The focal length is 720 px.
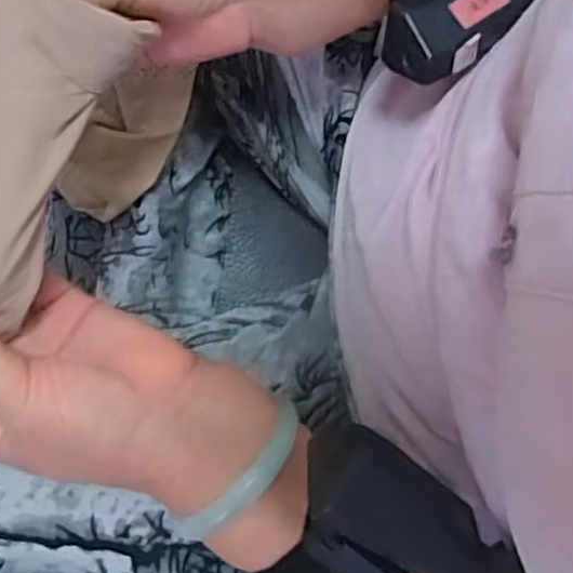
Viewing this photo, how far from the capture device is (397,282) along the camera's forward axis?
315 mm

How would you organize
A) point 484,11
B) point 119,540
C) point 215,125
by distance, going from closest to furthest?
1. point 484,11
2. point 119,540
3. point 215,125

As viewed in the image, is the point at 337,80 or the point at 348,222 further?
the point at 337,80

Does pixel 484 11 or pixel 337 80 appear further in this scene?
pixel 337 80

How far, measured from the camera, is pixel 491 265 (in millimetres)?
256

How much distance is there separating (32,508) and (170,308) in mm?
142

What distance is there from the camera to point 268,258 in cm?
48.7

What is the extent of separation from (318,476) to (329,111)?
0.683 feet

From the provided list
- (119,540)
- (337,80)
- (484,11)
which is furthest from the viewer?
(337,80)

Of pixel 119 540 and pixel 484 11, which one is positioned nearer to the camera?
pixel 484 11

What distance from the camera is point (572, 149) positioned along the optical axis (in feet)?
0.660

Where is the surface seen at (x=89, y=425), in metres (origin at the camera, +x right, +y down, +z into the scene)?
(-0.078, 0.054, 0.284)

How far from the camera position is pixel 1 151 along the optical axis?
0.926ft

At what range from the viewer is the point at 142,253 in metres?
0.422

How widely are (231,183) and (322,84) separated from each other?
0.108 metres

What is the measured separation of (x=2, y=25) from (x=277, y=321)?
216 millimetres

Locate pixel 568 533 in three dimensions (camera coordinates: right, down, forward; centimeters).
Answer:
(6.5, 5.7, 19.5)

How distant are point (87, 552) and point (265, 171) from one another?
0.785ft

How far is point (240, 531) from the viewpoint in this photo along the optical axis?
0.294 meters

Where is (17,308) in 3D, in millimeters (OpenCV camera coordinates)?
(-116, 10, 300)

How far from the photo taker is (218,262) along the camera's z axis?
0.475 meters

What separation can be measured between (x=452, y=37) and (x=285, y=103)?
14.1cm

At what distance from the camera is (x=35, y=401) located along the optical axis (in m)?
0.282
